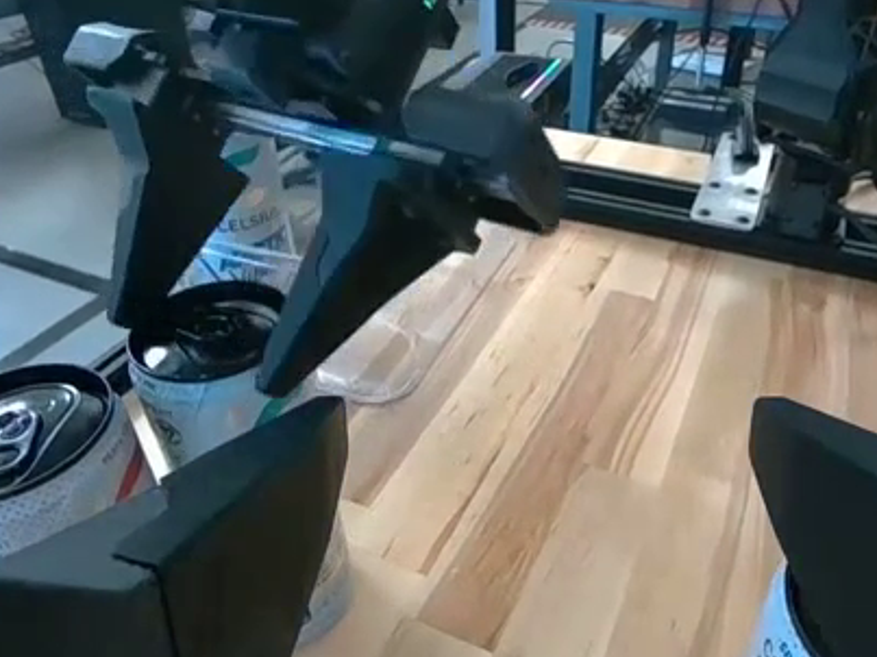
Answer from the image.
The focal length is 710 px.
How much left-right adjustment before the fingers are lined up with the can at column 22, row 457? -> Left by 13.9 centimeters.
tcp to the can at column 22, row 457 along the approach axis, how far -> ~6.8 centimeters.
